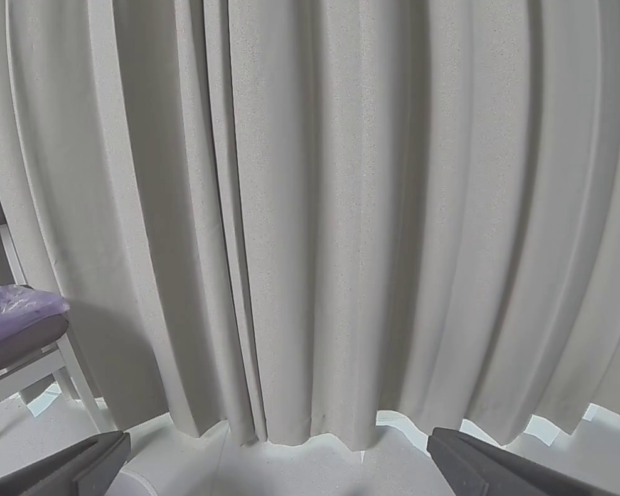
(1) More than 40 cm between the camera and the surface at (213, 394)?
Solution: yes
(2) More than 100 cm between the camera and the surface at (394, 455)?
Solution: no
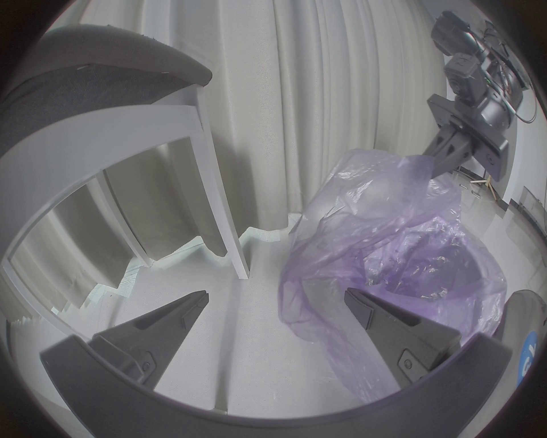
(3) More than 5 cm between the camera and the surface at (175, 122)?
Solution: yes
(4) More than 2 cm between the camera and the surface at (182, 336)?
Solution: yes
